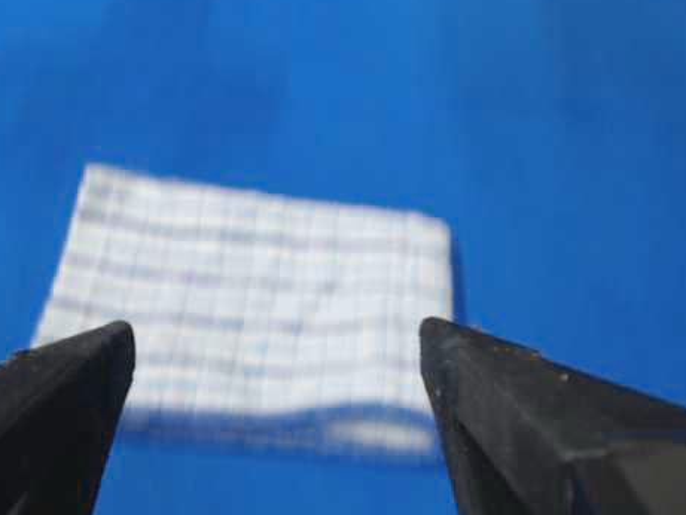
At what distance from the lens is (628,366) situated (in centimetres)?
43.7

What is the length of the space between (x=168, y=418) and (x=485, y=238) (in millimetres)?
191

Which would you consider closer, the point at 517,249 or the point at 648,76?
the point at 517,249

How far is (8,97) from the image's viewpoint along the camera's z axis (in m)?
0.525

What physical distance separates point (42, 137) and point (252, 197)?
0.124 metres

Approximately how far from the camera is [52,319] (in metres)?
0.409

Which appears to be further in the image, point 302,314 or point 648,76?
point 648,76

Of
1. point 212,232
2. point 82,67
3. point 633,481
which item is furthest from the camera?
point 82,67

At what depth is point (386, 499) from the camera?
37.4cm

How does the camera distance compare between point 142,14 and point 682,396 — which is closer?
point 682,396

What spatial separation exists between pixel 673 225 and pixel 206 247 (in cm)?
24.3

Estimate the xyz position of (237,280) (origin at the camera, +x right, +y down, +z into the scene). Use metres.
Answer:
(-0.048, 0.010, 0.439)

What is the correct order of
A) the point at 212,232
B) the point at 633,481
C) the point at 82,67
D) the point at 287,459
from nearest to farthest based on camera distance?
the point at 633,481 < the point at 287,459 < the point at 212,232 < the point at 82,67

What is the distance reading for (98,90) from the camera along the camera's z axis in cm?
53.9

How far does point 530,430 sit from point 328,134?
441 mm

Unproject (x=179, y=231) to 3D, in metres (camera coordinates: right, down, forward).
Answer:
(-0.077, -0.012, 0.453)

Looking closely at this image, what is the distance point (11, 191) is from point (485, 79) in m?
0.284

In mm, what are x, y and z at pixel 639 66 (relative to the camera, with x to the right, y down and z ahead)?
(183, -118, 617)

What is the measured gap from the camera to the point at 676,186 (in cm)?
53.5

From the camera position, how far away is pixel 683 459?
8.5 cm

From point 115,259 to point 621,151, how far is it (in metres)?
0.290

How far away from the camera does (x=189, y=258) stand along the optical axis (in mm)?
443

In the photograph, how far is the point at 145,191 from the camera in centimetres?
46.4
